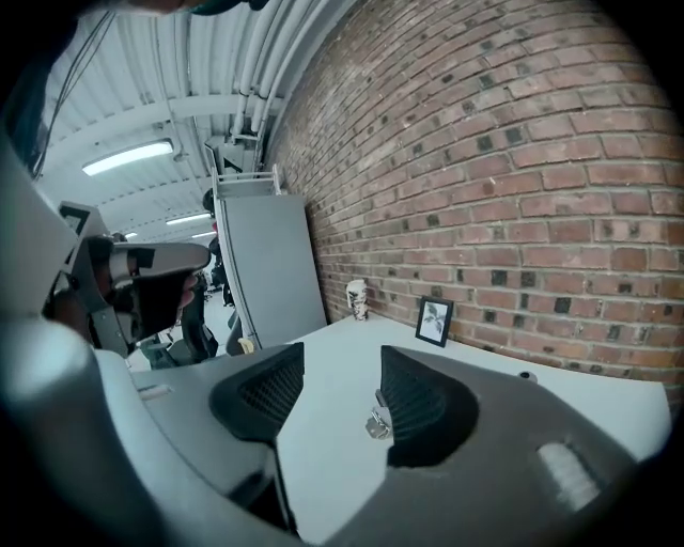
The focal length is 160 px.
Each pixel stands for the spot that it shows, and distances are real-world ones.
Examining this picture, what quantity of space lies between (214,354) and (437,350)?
5.497ft

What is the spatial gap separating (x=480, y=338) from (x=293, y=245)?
1.003 metres

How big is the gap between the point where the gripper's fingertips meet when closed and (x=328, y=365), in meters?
0.438

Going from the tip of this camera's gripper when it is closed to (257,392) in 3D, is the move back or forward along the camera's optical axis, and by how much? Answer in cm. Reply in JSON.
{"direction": "back", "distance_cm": 5.2}

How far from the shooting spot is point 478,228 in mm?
340

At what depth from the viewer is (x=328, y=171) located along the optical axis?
31.93 inches

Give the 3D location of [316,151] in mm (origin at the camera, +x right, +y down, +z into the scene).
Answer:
(-148, -704, 852)

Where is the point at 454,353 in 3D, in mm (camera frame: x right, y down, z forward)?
(339, 257, 393)

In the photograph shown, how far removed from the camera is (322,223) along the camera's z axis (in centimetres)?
99.5

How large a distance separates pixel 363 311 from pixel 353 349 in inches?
7.97

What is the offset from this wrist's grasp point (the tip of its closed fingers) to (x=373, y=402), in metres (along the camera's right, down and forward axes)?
(0.081, 0.260, 0.201)

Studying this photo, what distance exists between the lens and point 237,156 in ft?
5.409

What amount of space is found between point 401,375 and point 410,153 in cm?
58.5

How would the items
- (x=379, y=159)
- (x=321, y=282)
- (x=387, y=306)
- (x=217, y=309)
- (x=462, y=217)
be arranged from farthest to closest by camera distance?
(x=217, y=309) > (x=321, y=282) > (x=387, y=306) > (x=379, y=159) > (x=462, y=217)

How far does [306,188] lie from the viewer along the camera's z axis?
1.071 meters

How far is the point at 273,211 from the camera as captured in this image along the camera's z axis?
898mm

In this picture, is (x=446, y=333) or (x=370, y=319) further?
(x=370, y=319)

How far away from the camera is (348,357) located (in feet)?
1.601

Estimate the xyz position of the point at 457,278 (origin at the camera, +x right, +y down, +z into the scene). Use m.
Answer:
(0.342, 0.032, 0.415)

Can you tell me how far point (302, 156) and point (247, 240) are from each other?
2.346 feet

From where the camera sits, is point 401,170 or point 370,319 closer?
point 401,170

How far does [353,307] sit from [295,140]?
129.7cm

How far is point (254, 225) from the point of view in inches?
33.15

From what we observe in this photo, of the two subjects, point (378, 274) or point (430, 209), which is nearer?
point (430, 209)

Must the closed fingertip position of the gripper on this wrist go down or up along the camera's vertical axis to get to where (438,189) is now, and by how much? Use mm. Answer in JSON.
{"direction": "up", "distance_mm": 278}

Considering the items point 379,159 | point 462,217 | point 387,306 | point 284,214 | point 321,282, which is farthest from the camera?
point 321,282

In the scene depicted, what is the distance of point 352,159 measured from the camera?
0.647m
